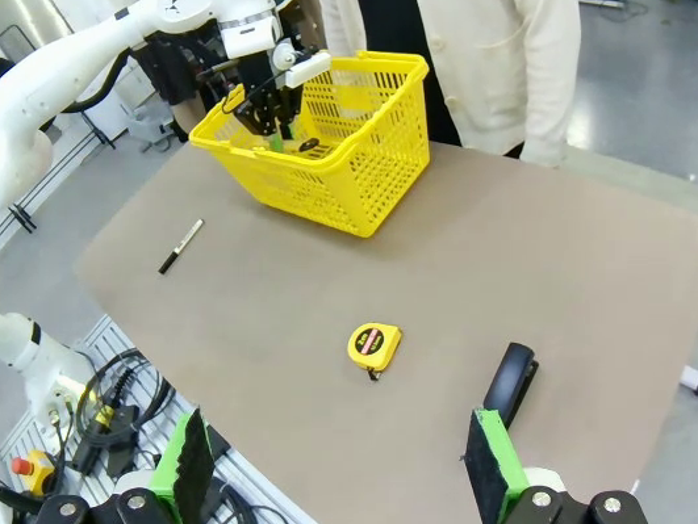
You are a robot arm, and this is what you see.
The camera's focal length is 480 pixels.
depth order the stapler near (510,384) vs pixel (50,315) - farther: pixel (50,315)
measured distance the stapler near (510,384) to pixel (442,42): 0.49 m
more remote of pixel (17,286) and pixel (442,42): pixel (17,286)
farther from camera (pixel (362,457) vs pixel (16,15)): pixel (16,15)
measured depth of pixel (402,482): 0.50 m
